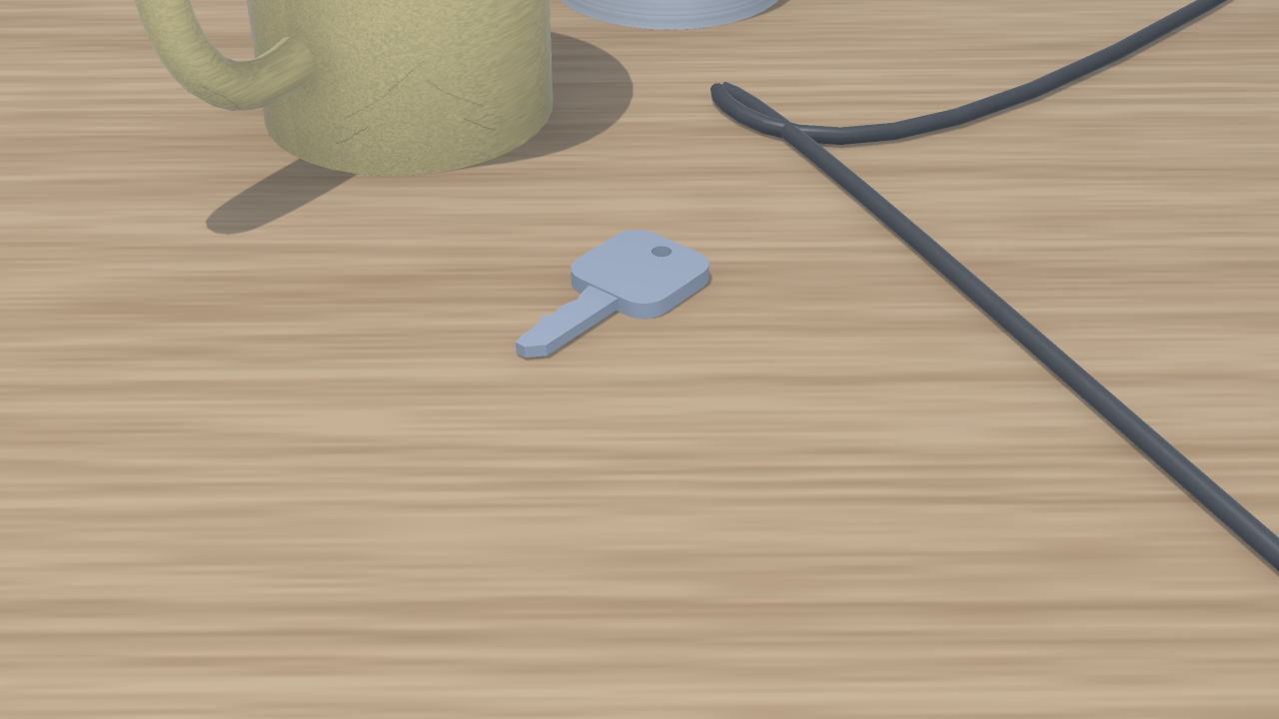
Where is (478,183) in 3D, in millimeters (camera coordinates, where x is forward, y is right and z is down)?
(353, -34, -38)

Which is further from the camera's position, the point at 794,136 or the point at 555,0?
the point at 555,0

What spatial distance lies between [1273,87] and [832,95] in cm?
10.4

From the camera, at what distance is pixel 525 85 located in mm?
361

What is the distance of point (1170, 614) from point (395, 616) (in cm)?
11.6

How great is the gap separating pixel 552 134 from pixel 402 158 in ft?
0.120

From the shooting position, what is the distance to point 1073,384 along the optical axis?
29.0cm

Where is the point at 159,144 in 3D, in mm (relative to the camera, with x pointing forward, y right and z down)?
(368, -107, -48)

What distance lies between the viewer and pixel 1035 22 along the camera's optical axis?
420 millimetres

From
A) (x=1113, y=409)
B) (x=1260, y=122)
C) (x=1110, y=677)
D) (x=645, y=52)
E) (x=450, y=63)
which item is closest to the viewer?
(x=1110, y=677)

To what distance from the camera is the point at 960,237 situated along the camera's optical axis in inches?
13.18

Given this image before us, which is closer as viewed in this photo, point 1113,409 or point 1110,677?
point 1110,677

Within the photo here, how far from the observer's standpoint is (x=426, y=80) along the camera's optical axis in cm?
34.4

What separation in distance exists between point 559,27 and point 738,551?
19.9cm

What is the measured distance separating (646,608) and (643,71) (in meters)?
0.183

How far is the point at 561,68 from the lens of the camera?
1.308 feet

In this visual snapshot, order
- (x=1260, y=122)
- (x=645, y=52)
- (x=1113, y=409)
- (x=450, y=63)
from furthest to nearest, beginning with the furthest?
(x=645, y=52) → (x=1260, y=122) → (x=450, y=63) → (x=1113, y=409)

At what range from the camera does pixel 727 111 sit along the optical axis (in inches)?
14.78

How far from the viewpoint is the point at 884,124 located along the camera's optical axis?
36.6 cm

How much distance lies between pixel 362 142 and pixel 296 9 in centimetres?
3.1

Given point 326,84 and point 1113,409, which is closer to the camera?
point 1113,409

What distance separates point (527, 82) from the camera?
361 millimetres

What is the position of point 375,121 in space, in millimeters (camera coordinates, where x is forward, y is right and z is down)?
(348, -56, -50)
